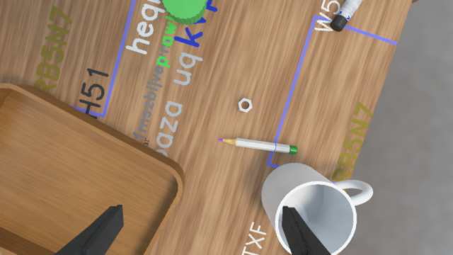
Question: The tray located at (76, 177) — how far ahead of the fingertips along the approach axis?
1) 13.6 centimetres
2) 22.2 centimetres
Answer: 2) 22.2 centimetres

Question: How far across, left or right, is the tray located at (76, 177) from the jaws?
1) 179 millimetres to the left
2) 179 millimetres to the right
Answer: 1) 179 millimetres to the left

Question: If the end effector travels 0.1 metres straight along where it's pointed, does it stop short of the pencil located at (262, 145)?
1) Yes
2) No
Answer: 1) Yes

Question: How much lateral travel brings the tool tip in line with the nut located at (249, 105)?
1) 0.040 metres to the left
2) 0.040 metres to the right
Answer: 2) 0.040 metres to the right

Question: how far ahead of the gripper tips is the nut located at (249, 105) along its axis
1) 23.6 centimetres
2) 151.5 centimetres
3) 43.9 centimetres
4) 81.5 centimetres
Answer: 1) 23.6 centimetres

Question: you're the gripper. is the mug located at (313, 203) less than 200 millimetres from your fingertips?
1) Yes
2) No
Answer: 2) No

